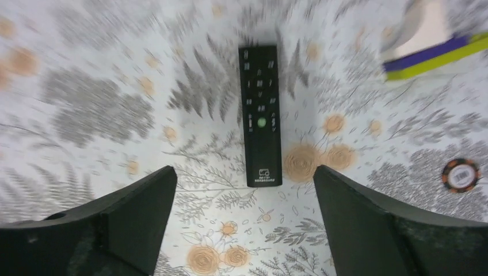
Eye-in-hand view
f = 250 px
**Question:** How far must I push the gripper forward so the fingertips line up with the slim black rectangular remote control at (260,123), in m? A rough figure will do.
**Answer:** Approximately 0.10 m

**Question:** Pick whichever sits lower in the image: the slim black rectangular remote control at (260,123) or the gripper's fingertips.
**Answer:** The gripper's fingertips

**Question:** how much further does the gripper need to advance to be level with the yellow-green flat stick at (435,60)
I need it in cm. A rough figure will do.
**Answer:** Approximately 12 cm

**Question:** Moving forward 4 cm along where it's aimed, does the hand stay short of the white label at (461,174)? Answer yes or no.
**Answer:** Yes

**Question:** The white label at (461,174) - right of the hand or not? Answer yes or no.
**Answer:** Yes

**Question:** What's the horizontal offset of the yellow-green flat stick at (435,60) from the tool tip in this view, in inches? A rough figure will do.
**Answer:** 7 in right

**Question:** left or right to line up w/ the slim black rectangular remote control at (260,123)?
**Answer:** Right

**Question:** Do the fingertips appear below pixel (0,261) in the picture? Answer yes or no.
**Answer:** No

